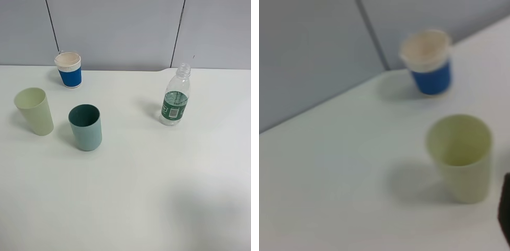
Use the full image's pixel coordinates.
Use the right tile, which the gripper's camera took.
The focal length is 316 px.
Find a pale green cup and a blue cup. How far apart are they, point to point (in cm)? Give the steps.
Pale green cup: pixel (460, 156), depth ≈ 37.8 cm
Blue cup: pixel (429, 62), depth ≈ 47.0 cm
Offset in the image plane ≈ 13.0 cm
Depth offset = 47.0 − 37.8 = 9.2 cm
Total distance = √(offset in the image plane² + depth offset²) = √(13.0² + 9.2²) = 15.9 cm
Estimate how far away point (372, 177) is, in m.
0.468
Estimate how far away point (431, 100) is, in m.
0.524
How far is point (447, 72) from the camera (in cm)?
49.8
